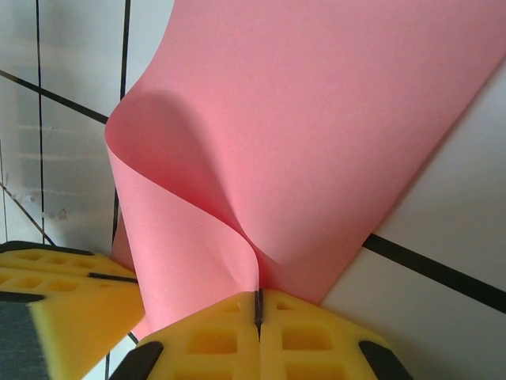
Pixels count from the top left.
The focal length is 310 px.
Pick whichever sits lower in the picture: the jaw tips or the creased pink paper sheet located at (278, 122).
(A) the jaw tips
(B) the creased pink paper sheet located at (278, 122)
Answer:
(A)
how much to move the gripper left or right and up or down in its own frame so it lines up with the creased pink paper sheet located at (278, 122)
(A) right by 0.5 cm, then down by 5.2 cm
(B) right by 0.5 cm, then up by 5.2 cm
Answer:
(B)
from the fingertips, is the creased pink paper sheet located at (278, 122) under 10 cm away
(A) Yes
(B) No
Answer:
(A)
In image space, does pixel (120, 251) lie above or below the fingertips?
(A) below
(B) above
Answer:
(B)
